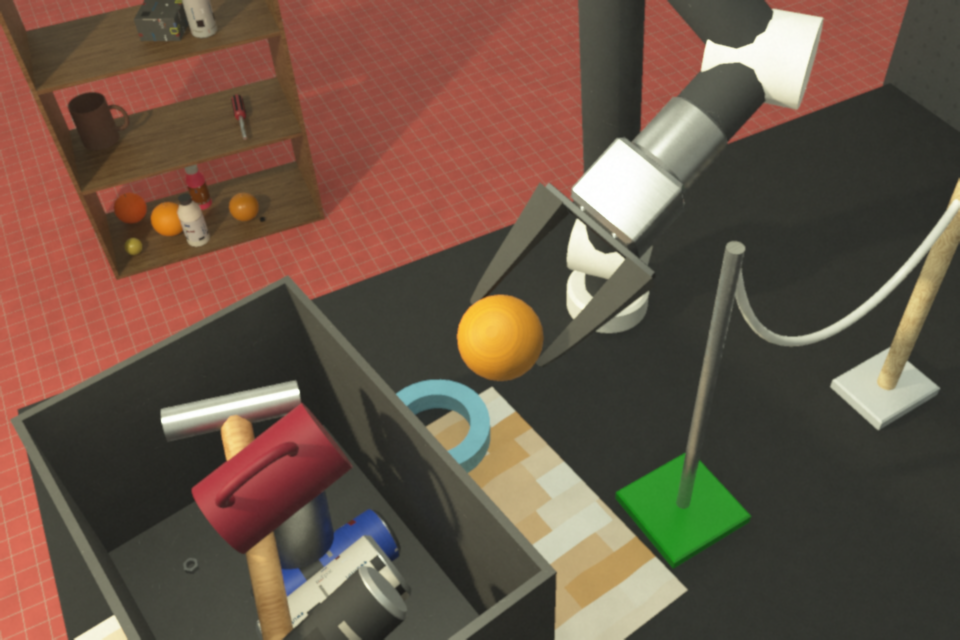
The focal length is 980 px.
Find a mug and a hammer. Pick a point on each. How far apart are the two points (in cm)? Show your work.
Mug: pixel (271, 479), depth ≈ 75.3 cm
Hammer: pixel (236, 439), depth ≈ 79.2 cm
Difference in the image plane ≈ 4.5 cm
Depth difference = 79.2 - 75.3 = 3.9 cm
Distance = sqrt(difference in the image plane^2 + depth difference^2) = sqrt(4.5^2 + 3.9^2) = 6.0 cm
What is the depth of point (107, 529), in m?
0.933
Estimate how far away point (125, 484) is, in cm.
91.2
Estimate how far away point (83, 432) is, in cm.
84.2
